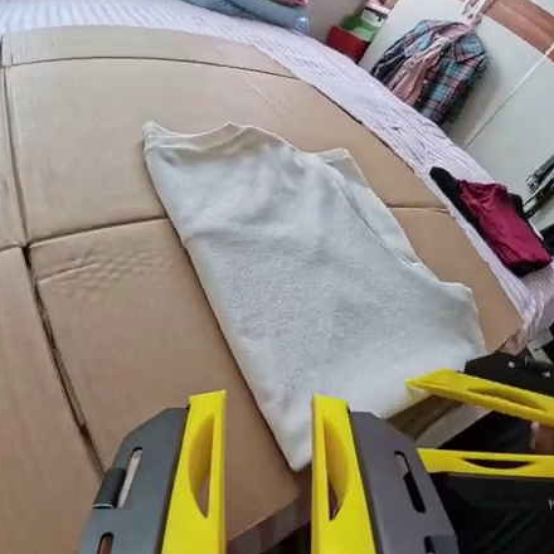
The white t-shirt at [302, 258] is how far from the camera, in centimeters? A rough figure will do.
Depth: 42 centimeters.
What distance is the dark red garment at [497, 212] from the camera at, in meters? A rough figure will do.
About 1.06 meters.
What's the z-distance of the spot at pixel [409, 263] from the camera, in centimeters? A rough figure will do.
Looks like 49 centimeters.
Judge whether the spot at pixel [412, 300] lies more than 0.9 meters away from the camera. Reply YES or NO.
NO
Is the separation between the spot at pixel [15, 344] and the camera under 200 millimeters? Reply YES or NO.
NO
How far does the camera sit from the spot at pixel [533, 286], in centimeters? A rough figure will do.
I'd estimate 92 centimeters.
